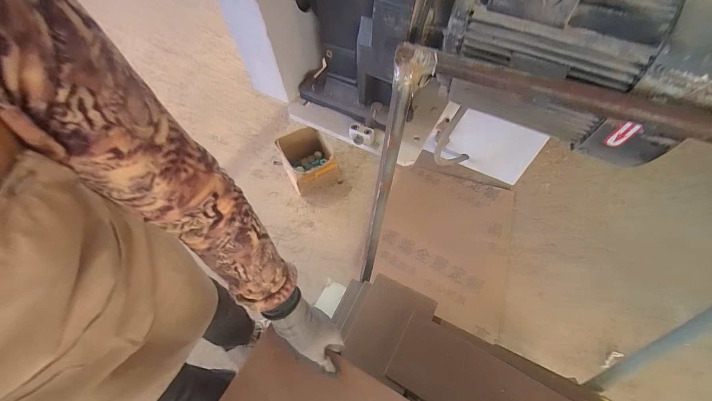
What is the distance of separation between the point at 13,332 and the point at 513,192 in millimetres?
1388

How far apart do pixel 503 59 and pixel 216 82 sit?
178.9 cm

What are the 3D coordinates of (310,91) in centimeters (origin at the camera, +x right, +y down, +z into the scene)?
(-10.9, -26.2, 74.0)

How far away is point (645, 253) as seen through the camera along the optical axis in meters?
1.109

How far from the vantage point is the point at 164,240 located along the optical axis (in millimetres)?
536

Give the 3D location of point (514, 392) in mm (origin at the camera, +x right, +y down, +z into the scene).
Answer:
(303, 366, 586)

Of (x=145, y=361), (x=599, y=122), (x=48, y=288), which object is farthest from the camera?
(x=145, y=361)

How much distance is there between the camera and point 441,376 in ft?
1.992

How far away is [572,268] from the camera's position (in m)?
1.104

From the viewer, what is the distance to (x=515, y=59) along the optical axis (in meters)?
0.454

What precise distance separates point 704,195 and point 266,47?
1.725 m

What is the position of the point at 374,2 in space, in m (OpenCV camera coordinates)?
(0.029, -0.322, 0.499)

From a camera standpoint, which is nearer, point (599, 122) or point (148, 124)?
point (148, 124)

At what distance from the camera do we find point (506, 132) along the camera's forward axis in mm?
947

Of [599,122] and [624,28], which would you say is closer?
[624,28]

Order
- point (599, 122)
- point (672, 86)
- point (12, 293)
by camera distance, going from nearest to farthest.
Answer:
1. point (12, 293)
2. point (672, 86)
3. point (599, 122)

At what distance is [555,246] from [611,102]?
36.49 inches

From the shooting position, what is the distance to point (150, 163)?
0.234 meters

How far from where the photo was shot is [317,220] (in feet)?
4.219

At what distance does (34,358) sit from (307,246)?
96.7 cm

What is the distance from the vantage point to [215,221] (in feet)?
1.047

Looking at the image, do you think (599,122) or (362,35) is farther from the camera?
(362,35)

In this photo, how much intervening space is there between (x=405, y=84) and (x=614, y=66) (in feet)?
0.889
